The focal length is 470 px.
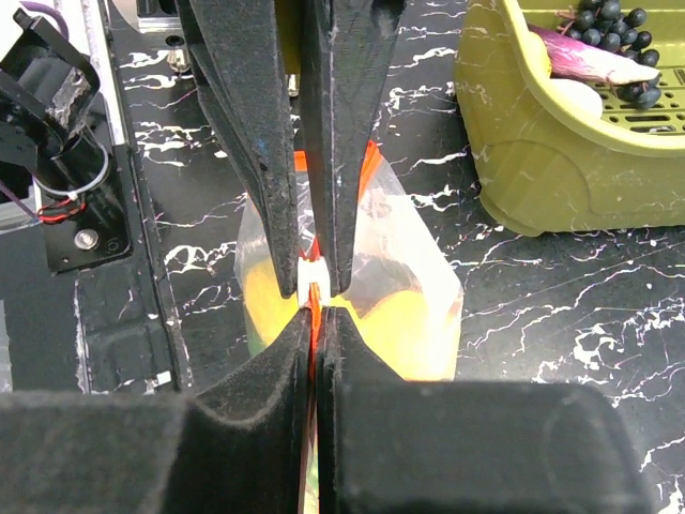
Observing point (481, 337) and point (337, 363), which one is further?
point (481, 337)

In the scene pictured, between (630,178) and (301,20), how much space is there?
0.972 ft

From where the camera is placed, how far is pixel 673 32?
52.8 cm

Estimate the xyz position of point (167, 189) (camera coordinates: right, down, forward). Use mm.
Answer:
(-167, -65, 442)

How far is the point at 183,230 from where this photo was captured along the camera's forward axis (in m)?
0.42

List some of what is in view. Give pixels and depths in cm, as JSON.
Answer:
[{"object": "olive bin", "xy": [575, 182], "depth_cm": 34.2}, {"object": "zip-top bag", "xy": [409, 295], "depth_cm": 16.4}]

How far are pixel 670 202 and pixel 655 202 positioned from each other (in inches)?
0.56

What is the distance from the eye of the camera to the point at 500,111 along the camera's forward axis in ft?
1.22

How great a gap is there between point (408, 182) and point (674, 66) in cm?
35.2

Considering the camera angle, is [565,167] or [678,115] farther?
[678,115]

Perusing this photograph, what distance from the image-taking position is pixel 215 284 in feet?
1.32

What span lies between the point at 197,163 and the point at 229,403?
41.9 centimetres

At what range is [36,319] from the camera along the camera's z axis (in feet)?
1.25

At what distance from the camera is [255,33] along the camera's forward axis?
0.334ft

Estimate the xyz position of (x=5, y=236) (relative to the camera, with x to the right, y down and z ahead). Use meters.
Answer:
(-0.300, -0.019, 0.411)

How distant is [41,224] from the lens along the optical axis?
41.7 centimetres

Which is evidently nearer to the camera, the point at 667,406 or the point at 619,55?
the point at 667,406

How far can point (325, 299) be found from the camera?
0.14m
